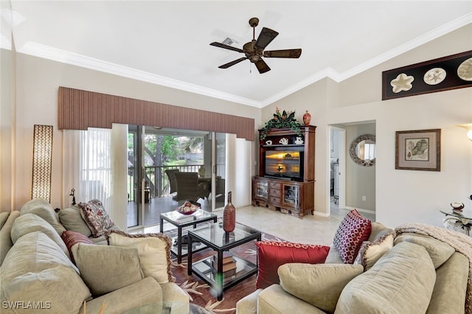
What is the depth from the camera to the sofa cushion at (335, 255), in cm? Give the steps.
Opposite edges: (324, 263), (344, 263)
Physical size parallel to the image plane ≈ 17.6 cm
Size in the image = 344 - 324 = 20 px
Focal length ≈ 210 px
Depth = focal length * physical size / size in the image = 210 * 17.6 / 20 = 184.8 cm
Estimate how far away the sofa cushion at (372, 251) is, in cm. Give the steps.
Opposite edges: (357, 264), (392, 231)
Physical size parallel to the image plane ≈ 29.8 cm
Size in the image = sqrt((392 - 357)^2 + (264 - 231)^2) = 48 px
Depth = focal length * physical size / size in the image = 210 * 29.8 / 48 = 130.4 cm
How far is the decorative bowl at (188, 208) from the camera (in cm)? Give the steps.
Opposite edges: (176, 210), (200, 206)
Physical size parallel to the image plane ≈ 35.8 cm
Size in the image = sqrt((200 - 176)^2 + (210 - 206)^2) = 24 px
Depth = focal length * physical size / size in the image = 210 * 35.8 / 24 = 313.2 cm
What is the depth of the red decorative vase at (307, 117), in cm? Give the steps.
Opposite edges: (307, 110), (307, 125)
Physical size parallel to the image plane ≈ 34.6 cm
Size in the image = 125 - 110 = 15 px
Depth = focal length * physical size / size in the image = 210 * 34.6 / 15 = 484.4 cm
